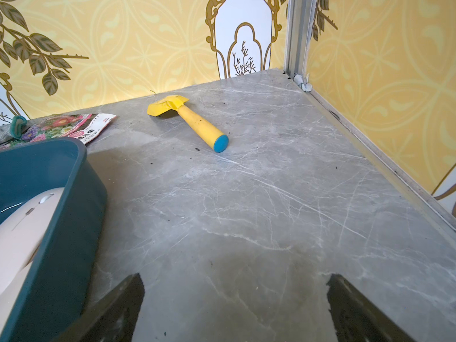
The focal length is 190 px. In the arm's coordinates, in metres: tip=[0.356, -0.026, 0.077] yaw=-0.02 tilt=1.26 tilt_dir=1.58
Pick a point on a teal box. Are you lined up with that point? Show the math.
Teal box: pixel (77, 191)
Going straight down, the gripper lands at: (238, 318)
Error right in the picture ≈ -0.133 m
Error up in the picture ≈ 0.075 m
Picture right, in the arm's axes = (cos(yaw), sin(yaw)) = (cos(-0.02), sin(-0.02)) = (1.000, -0.020)
Picture up, in the arm's axes = (-sin(yaw), cos(yaw)) = (0.020, 1.000)
Move = error right × picture right + error up × picture up = -0.133 × (1.000, -0.020) + 0.075 × (0.020, 1.000) = (-0.132, 0.078) m
New position = tip + move = (0.356, -0.026) + (-0.132, 0.078) = (0.224, 0.052) m
Distance to move = √((-0.132)² + 0.078²) = 0.153 m
Lined up (within 0.02 m)? 0.153 ≥ 0.02, so no
